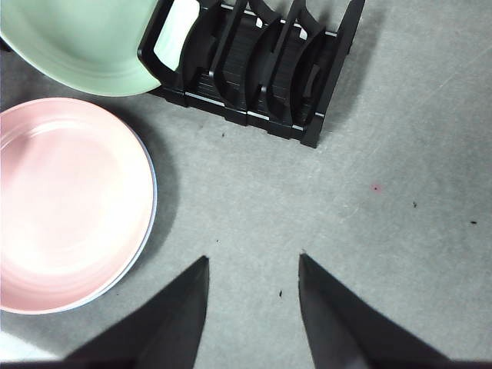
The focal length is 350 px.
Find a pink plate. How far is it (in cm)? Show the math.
Position in the image: (69, 207)
Edge pixels: (78, 100), (78, 306)
Apparent size = 306 - 100 = 206 px
Actual size ≈ 18.9 cm
Distance = focal length * actual size / apparent size = 350 * 18.9 / 206 = 32.1 cm
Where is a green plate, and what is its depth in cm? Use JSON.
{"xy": [85, 46], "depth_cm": 31.9}
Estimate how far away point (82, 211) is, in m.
0.347
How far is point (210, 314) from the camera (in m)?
0.324
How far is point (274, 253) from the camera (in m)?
0.330
